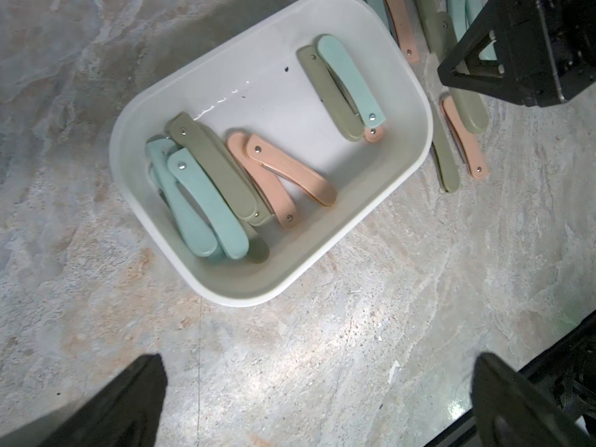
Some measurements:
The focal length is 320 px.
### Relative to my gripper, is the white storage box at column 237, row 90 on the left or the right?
left

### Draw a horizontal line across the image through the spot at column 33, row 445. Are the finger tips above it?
yes

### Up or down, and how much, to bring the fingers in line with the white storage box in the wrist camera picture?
1.2 inches up

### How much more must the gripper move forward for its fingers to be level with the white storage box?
9.3 inches

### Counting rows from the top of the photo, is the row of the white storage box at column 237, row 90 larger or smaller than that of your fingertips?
smaller

